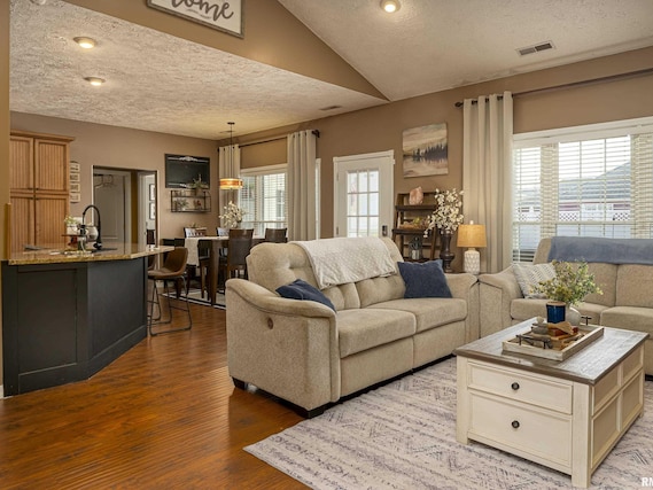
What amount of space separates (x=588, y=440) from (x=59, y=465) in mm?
2421

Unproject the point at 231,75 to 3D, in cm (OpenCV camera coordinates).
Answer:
(-104, -185, 511)

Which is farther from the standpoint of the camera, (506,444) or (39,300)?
(39,300)

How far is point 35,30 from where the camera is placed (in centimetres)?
389

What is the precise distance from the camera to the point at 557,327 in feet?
8.44

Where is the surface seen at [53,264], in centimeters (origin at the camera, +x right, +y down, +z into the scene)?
(-192, 14, 326)

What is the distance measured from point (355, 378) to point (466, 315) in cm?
159

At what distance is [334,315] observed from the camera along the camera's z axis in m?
2.81

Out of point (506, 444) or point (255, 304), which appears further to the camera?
point (255, 304)

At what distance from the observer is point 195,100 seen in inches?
241

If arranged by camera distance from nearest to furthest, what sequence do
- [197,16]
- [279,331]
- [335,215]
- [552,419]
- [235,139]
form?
[552,419], [279,331], [197,16], [335,215], [235,139]

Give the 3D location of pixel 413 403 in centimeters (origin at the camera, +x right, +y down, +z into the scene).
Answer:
(55, 101, 303)

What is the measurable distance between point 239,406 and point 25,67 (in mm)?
4245

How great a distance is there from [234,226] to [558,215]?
5.53 m

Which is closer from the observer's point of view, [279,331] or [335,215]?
[279,331]

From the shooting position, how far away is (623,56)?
4610mm

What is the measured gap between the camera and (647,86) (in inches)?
178

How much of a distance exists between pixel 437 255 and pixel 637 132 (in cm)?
234

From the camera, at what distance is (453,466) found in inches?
88.4

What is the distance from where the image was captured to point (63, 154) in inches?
257

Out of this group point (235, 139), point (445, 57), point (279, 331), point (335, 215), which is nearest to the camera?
point (279, 331)

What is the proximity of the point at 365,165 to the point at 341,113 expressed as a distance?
3.01ft

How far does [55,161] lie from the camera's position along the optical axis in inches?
253
